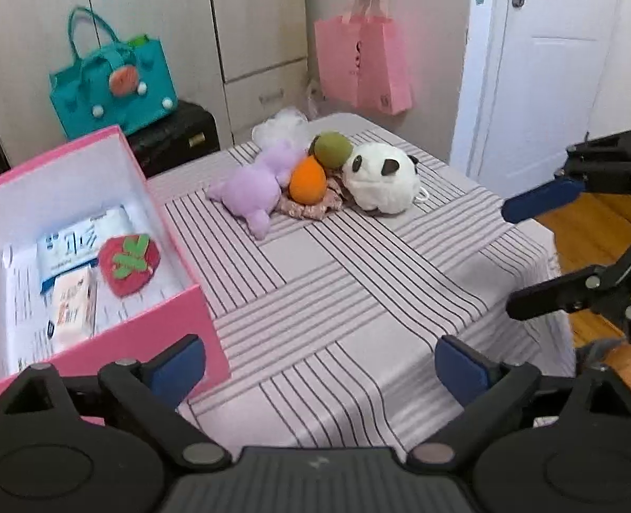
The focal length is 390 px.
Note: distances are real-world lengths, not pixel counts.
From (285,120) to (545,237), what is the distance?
0.354 m

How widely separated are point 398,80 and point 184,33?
0.632 metres

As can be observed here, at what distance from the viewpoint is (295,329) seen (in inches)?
12.87

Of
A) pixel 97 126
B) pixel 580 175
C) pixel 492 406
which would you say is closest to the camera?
pixel 492 406

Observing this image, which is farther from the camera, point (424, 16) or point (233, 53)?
point (233, 53)

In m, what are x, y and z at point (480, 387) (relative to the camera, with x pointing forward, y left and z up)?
(0.100, -0.046, -0.037)

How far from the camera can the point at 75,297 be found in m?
0.320

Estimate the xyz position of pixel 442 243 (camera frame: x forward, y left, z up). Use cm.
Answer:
(39.6, -13.3, 1.3)

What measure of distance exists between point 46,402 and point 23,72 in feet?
3.499

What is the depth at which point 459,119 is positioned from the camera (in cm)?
93.0

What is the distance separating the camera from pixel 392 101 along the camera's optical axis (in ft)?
3.231

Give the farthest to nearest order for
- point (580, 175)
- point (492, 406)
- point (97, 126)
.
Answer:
1. point (97, 126)
2. point (580, 175)
3. point (492, 406)

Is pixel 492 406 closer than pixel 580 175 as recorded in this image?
Yes

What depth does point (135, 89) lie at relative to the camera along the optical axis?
806 millimetres

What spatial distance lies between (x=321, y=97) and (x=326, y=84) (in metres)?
0.126

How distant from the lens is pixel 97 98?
2.504 feet

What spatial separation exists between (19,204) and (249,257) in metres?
0.285

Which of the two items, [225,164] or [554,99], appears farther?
[554,99]

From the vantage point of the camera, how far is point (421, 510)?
47mm

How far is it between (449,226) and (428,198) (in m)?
0.053

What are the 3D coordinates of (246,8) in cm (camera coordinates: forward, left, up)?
(104.3, 21.9, 77.4)

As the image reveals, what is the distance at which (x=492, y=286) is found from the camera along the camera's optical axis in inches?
13.79

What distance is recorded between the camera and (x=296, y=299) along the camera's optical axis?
350 mm
